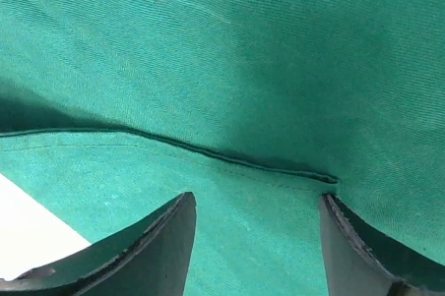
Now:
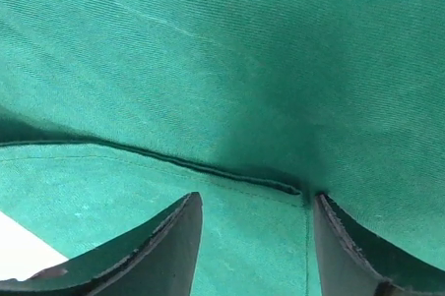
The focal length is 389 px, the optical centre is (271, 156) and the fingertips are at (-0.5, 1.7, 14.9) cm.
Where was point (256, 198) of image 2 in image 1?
[287, 191]
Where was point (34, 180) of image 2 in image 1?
[65, 167]
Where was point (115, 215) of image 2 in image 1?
[143, 205]
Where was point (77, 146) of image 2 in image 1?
[107, 134]
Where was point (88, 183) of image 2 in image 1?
[117, 172]
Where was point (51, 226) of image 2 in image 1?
[80, 214]
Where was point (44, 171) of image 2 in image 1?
[75, 159]
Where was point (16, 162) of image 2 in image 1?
[48, 149]
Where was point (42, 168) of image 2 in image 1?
[73, 156]
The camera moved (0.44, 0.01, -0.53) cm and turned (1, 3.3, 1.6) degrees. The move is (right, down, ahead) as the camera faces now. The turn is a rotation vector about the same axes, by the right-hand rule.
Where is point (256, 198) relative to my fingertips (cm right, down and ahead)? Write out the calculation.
Match in image 1: (287, 191)
Lens distortion: small
Without the rotation = (287, 191) rotated by (-1, -3.3, -1.6) degrees = (266, 198)
Shift in x = 266 - 256 = 10 px
Pixels from centre = 266 - 271 = -5 px
Depth = (focal length * move right - pixels from centre * move ahead) / shift = (389 * 0.44 - (-5) * (-0.53)) / 10 = (171.16 - 2.65) / 10 = 168.51 / 10 = 16.9 cm
Right of the camera = (x - centre x) * depth / focal length = (256 - 271) * 16.9 / 389 = -0.7 cm
Down from the camera = (y - centre y) * depth / focal length = (198 - 156) * 16.9 / 389 = 1.8 cm
Offset = (right, down, depth) - fingertips = (-0.7, 1.8, 16.9) - (-0.5, 1.7, 14.9) = (-0.2, 0.1, 2.0) cm
If I closed now, would that point be between the fingertips? maybe
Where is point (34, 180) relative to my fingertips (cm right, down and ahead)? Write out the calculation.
Match in image 1: (65, 167)
Lens distortion: small
Without the rotation = (65, 167) rotated by (-1, -3.3, -1.6) degrees = (36, 181)
Shift in x = 36 - 34 = 2 px, too small to triangulate
Estimated depth ~ 18.4 cm
Right of the camera = (x - centre x) * depth / focal length = (34 - 271) * 18.4 / 389 = -11.2 cm
Down from the camera = (y - centre y) * depth / focal length = (180 - 156) * 18.4 / 389 = 1.1 cm
Offset = (right, down, depth) - fingertips = (-11.2, 1.1, 18.4) - (-0.5, 1.7, 14.9) = (-10.7, -0.6, 3.5) cm
If I closed now, would that point be between the fingertips? no
